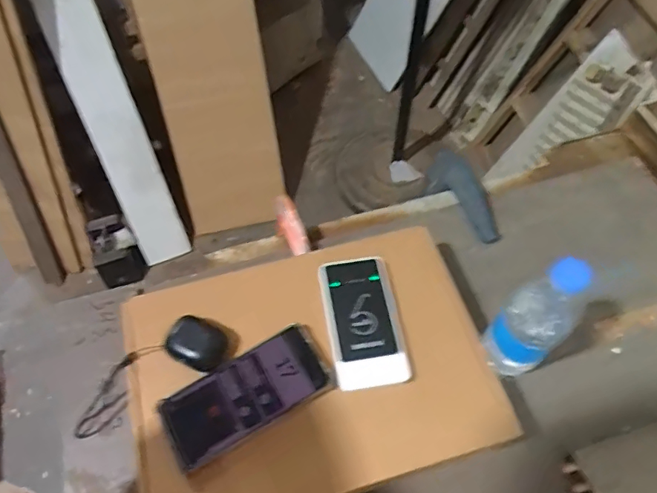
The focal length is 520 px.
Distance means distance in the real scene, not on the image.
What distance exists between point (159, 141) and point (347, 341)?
1.299m

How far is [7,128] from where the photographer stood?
4.435ft

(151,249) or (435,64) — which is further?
(435,64)

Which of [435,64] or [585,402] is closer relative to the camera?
[585,402]

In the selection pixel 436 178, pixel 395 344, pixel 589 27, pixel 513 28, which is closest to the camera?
pixel 395 344

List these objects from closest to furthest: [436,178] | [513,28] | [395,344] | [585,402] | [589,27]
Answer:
[395,344]
[585,402]
[436,178]
[589,27]
[513,28]

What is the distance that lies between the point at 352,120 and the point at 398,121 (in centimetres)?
16.3

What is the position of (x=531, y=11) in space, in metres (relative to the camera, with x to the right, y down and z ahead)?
(0.567, -0.655, 1.443)

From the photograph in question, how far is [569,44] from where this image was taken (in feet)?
4.642

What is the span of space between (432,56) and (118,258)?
4.005 ft

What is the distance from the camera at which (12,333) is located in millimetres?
1418

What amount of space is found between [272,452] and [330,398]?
0.074m

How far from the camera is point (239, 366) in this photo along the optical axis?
1.721 ft

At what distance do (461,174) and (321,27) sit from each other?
49.57 inches

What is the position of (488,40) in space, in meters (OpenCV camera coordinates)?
(0.510, -0.658, 1.653)

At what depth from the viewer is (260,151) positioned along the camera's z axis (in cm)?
158.8

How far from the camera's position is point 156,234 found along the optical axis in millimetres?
1540

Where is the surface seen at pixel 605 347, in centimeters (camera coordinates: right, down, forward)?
(33.8, 12.3, 63.2)

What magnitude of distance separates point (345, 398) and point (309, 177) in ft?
4.232

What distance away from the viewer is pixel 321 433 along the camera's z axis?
0.496 m

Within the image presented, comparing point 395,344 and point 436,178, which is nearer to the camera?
point 395,344

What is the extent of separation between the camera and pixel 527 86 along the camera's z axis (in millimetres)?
1556

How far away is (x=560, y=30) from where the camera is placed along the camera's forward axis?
55.95 inches
